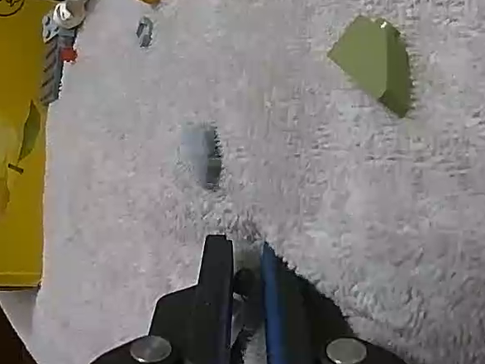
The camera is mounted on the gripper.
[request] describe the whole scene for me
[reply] A dark two-fingered gripper points at a pale fuzzy cloth with a few small pieces scattered on it, including an olive-green sloped block and a blurry light grey-blue piece. Some small grey and red parts sit near the upper left. A bright yellow surface runs along the left edge.
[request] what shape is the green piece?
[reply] It's a chunky, angular block with a sloped face.
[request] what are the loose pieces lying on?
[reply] A pale, fuzzy cloth or towel.
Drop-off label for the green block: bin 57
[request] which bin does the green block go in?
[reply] Bin 57
